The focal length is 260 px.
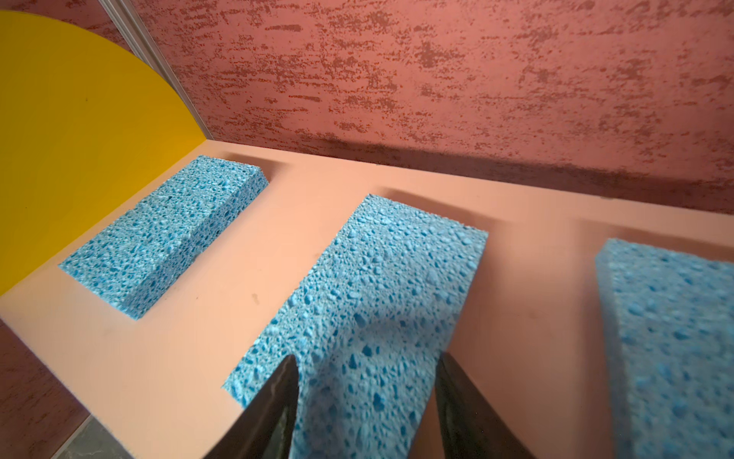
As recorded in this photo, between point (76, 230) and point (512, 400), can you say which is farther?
point (76, 230)

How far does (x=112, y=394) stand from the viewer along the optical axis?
0.415 ft

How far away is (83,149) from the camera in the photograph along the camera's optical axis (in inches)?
8.13

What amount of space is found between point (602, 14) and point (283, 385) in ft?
1.063

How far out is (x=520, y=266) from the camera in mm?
135

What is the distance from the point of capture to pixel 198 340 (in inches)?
5.42

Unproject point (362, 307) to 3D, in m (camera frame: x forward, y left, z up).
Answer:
(0.113, 0.000, -0.034)

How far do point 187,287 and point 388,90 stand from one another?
0.299 meters

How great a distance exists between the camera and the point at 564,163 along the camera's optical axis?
295 mm

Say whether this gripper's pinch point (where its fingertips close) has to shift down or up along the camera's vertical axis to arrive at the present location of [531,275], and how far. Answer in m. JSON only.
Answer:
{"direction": "up", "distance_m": 0.027}

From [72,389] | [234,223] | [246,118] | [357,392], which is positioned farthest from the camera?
[246,118]

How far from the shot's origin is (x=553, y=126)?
0.899ft

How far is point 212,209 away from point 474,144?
30.1 cm

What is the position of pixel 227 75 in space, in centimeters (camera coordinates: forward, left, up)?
(46.3, 24.2, 24.9)

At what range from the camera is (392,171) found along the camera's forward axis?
7.98 inches

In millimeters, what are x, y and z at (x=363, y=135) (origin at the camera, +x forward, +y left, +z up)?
(402, -3, 130)

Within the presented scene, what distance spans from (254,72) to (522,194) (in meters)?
0.439

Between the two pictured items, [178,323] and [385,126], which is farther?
[385,126]

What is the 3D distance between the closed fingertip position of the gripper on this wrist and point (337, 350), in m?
0.014

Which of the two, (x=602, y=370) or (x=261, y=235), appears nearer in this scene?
(x=602, y=370)

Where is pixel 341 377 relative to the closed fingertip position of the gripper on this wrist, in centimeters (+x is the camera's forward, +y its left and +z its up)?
(0.1, 0.8, -0.2)

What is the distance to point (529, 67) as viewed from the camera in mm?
250

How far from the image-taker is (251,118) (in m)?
0.512

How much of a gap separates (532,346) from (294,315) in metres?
0.105

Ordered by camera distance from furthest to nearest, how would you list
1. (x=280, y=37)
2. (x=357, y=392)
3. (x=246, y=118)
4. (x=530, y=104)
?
(x=246, y=118) → (x=280, y=37) → (x=530, y=104) → (x=357, y=392)

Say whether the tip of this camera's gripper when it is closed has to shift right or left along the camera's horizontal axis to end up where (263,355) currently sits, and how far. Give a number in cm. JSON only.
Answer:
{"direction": "left", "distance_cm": 4.1}
